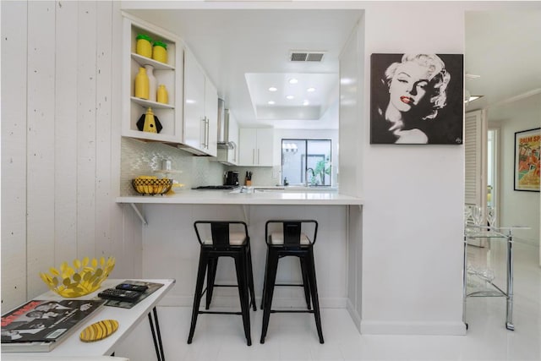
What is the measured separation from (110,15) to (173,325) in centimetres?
218

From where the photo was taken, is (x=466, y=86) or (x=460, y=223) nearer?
(x=460, y=223)

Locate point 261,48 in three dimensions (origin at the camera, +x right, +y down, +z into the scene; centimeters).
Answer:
(-8, -115, 225)

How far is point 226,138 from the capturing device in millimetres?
4055

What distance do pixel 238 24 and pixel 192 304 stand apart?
2244mm

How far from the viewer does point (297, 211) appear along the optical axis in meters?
2.12

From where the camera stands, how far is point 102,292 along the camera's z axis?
111 centimetres

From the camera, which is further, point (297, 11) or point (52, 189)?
point (297, 11)

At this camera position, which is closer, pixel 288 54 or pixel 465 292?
pixel 465 292

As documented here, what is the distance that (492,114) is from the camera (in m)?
4.62

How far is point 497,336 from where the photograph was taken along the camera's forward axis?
1777 millimetres

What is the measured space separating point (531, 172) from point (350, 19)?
464cm

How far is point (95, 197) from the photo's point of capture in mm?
1568

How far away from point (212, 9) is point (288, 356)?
7.63 feet

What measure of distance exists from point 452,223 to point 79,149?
241 centimetres

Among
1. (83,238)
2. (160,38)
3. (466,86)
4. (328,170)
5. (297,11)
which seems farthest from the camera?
(328,170)

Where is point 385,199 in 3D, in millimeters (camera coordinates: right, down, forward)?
(813, 137, 1808)

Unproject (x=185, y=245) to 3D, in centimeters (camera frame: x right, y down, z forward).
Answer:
(-70, 54, 213)

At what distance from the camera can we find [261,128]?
5660mm

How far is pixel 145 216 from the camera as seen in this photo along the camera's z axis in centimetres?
211

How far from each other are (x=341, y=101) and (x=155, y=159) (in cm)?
179

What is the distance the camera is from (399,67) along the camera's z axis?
5.76 ft

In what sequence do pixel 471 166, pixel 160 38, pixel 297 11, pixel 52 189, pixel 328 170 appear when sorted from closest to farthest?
pixel 52 189 < pixel 297 11 < pixel 160 38 < pixel 471 166 < pixel 328 170
